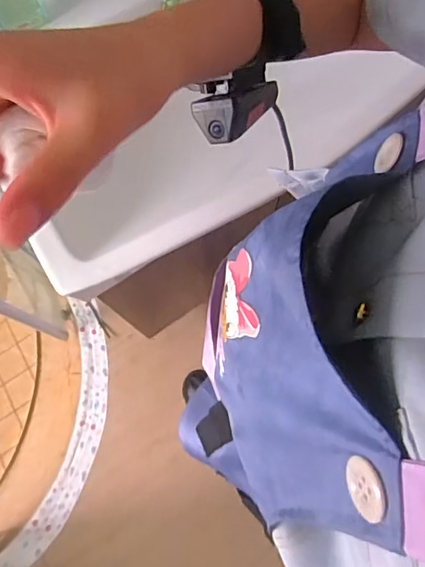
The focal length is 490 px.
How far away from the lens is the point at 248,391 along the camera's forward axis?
334 mm

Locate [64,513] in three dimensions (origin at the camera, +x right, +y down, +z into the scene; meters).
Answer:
(-0.382, 0.562, 1.379)

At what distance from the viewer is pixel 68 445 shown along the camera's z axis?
1437 millimetres

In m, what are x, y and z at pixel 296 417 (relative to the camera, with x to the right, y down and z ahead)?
(0.044, 0.067, 0.284)

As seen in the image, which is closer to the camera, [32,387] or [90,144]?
[90,144]

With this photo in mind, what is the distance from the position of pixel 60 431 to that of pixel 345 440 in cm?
135.9

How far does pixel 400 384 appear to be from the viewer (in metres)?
0.218

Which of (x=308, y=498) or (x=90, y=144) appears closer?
(x=90, y=144)

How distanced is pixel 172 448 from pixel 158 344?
0.895 ft

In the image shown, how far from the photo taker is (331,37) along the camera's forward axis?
329 mm

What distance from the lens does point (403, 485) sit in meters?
0.212

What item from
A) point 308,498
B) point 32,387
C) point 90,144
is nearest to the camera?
point 90,144

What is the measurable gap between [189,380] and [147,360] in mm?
155

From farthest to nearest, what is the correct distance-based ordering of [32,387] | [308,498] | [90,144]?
[32,387] → [308,498] → [90,144]

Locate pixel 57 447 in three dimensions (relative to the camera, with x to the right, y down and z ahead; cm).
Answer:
(-43.4, 43.2, 146.0)

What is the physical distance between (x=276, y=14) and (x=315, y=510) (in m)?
0.266

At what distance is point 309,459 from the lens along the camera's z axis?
0.279 m

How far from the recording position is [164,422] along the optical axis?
1.452 metres

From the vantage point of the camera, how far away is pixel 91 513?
138.9 cm

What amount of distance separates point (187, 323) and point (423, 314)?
1274 mm

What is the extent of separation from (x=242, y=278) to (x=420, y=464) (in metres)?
0.145

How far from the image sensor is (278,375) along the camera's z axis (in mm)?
298
